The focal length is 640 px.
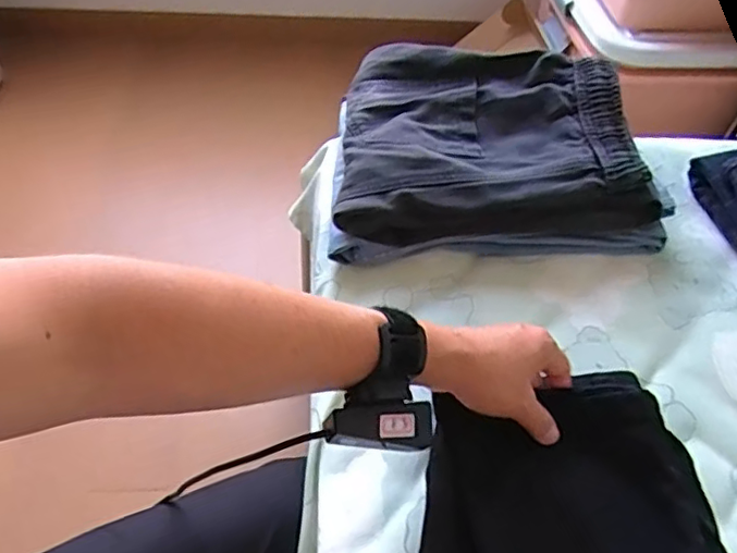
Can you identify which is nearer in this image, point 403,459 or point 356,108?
point 403,459

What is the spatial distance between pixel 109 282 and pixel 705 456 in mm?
521

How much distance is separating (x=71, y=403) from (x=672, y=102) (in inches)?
49.56

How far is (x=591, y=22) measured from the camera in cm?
131.1

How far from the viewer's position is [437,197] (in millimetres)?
643

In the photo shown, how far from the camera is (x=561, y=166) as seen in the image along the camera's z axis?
67.0 cm

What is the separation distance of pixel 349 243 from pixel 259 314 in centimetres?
29.7

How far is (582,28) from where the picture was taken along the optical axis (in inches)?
51.88

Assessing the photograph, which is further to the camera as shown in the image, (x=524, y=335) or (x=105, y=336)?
(x=524, y=335)

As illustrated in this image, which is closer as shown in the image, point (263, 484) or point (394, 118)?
point (263, 484)

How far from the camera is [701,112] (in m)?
1.261

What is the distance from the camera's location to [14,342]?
0.272 meters

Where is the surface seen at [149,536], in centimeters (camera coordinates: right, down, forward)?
(-16.9, 20.1, 49.6)

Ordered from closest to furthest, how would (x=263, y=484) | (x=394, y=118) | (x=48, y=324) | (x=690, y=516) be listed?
(x=48, y=324) < (x=690, y=516) < (x=263, y=484) < (x=394, y=118)

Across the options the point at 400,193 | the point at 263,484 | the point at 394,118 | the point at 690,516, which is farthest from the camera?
the point at 394,118

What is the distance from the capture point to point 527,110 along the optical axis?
2.436 ft

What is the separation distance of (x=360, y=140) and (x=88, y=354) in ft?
1.498

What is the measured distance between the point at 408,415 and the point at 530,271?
0.312m

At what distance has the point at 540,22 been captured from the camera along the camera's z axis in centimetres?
151.2

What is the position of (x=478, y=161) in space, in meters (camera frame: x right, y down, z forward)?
(0.118, -0.124, 0.692)

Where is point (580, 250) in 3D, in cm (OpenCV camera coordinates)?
(23.1, -2.8, 69.8)

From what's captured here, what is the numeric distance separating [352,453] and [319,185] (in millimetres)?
381

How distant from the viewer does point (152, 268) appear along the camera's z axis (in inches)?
13.07
